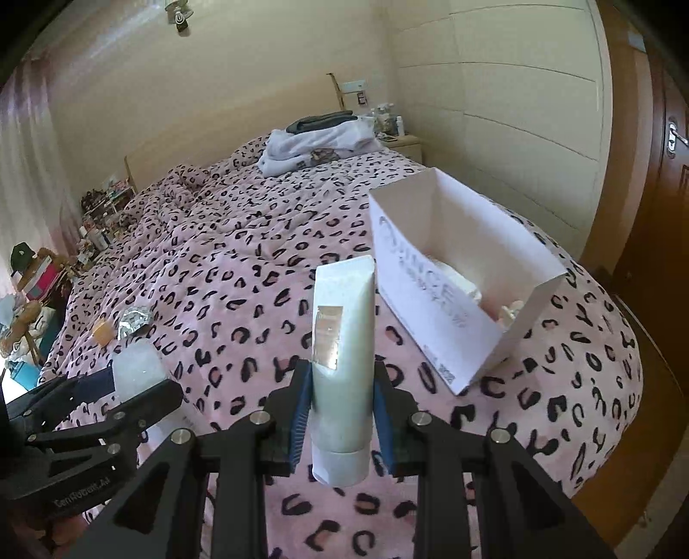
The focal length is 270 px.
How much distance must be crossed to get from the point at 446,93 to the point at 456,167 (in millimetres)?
466

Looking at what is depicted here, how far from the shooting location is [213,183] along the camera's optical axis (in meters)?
1.073

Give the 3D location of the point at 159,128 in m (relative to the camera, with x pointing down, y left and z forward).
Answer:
(-1.198, 1.285, 1.272)

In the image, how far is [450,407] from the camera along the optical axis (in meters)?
0.273

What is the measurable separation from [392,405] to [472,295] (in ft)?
0.876

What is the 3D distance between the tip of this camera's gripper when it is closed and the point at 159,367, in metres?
0.112

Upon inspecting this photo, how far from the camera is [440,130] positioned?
4.266ft

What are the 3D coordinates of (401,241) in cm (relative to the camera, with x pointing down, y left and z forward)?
(-4.9, -5.5, 22.8)

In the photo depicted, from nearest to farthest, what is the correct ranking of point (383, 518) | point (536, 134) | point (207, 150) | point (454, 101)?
1. point (383, 518)
2. point (536, 134)
3. point (454, 101)
4. point (207, 150)

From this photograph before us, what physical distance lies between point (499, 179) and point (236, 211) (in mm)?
1187

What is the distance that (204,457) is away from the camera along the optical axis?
0.064m

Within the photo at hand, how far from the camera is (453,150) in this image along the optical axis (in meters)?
1.285

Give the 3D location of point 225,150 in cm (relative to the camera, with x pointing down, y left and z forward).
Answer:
(-101.7, 79.6, 152.1)

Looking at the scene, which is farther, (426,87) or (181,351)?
(426,87)

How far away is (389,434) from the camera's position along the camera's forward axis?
0.076m

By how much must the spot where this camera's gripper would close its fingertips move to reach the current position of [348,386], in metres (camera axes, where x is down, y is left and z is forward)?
(0.000, -0.003, -0.028)

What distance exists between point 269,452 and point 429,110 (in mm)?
1836

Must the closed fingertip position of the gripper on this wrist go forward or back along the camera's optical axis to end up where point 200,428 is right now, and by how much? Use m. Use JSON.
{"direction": "forward", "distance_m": 0.023}

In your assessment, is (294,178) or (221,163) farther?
(221,163)

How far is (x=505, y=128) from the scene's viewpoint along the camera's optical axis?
0.824 m

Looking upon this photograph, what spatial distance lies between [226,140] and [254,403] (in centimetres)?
182.0

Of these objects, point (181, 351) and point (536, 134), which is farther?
point (536, 134)

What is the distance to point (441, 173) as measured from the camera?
27.6 cm

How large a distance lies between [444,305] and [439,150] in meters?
1.624

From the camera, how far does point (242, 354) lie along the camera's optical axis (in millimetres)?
370

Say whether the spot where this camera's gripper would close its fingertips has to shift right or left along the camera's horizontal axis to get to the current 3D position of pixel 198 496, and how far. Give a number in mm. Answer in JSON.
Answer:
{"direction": "left", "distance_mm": 43}

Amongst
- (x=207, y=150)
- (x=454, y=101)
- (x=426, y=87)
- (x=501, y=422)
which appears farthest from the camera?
(x=207, y=150)
